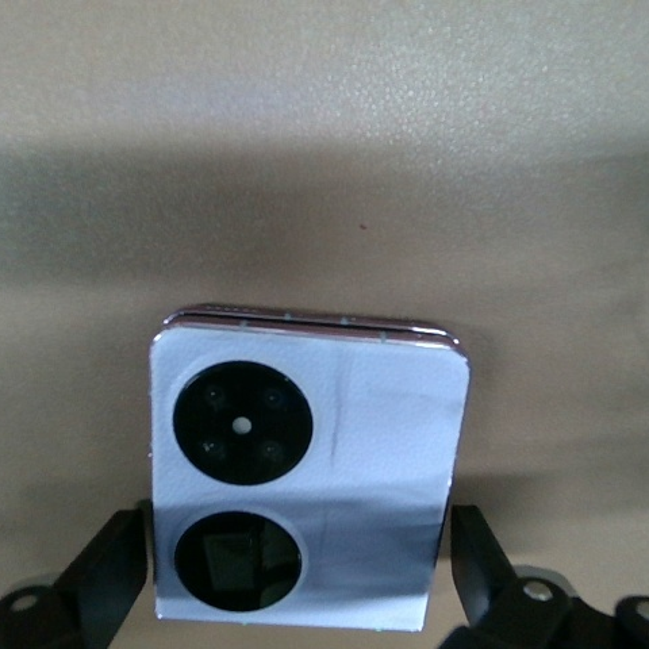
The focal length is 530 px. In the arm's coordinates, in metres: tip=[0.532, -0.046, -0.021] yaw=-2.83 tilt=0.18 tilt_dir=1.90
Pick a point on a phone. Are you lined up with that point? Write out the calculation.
Phone: at (304, 472)
Going straight down, the gripper lands at: (298, 517)
Offset right in the image: about 0.004 m
Offset up in the image: about 0.035 m
Image right, in the arm's axes = (cos(yaw), sin(yaw)) = (cos(-2.83), sin(-2.83)) = (-0.952, -0.307)
Image up, in the arm's axes = (-sin(yaw), cos(yaw)) = (0.307, -0.952)
Move = offset right * image right + offset up * image up = 0.004 * (-0.952, -0.307) + 0.035 * (0.307, -0.952) = (0.007, -0.035) m
Target = tip + move = (0.532, -0.046) + (0.007, -0.035) = (0.539, -0.081) m
Length of the move = sqrt(0.007^2 + (-0.035)^2) = 0.036 m
Lined up (within 0.02 m)? 0.036 >= 0.02, so no
